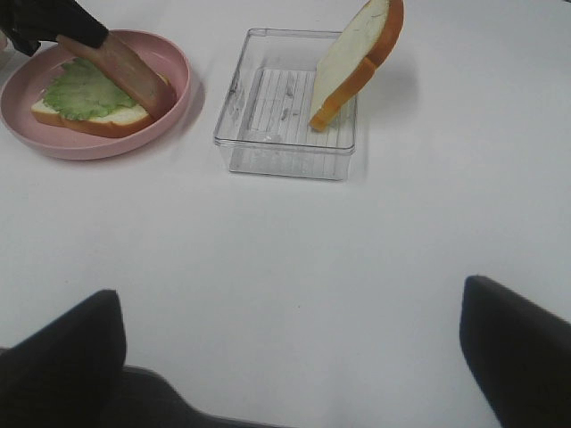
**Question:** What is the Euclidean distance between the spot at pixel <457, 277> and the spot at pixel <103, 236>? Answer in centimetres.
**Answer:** The distance is about 31.0 centimetres.

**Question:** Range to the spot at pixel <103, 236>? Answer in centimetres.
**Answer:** It's roughly 40.7 centimetres from the lens.

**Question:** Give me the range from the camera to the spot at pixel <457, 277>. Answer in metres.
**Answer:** Somewhere near 0.368 metres.

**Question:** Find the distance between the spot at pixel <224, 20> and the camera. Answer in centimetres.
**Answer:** About 62.2 centimetres.

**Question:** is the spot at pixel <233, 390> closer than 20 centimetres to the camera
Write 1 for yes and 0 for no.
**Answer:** 0

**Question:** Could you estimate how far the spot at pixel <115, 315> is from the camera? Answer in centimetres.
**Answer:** 11.5 centimetres.

